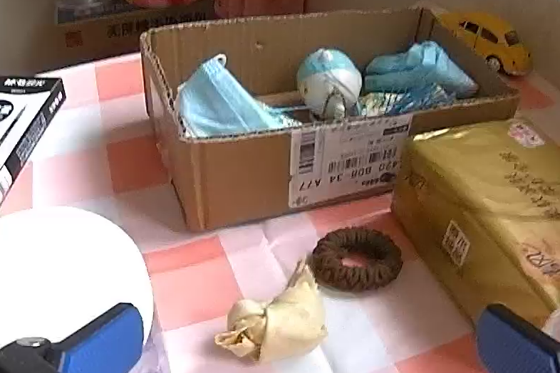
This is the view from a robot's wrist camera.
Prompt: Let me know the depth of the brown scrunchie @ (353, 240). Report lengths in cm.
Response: 29.7cm

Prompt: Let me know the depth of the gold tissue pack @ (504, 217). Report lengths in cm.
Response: 24.7cm

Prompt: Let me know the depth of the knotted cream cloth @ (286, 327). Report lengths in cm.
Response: 23.3cm

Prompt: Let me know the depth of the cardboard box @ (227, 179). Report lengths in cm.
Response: 28.3cm

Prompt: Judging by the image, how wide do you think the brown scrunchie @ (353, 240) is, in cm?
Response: 5.1cm

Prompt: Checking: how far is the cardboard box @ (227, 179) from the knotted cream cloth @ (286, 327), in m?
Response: 0.090m

